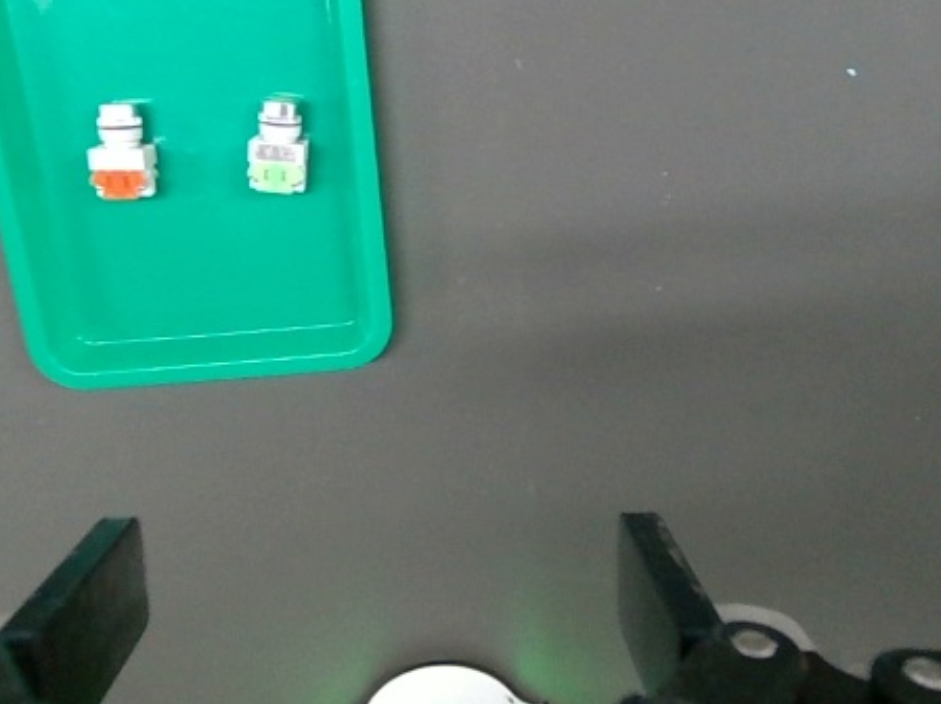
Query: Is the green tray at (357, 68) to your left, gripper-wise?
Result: yes
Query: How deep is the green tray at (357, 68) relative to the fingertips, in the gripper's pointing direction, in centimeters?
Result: 38.3 cm
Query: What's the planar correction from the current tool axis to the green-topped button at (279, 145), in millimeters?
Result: left: 95 mm, up: 107 mm
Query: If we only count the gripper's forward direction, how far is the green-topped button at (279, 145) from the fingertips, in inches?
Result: 15.3 in
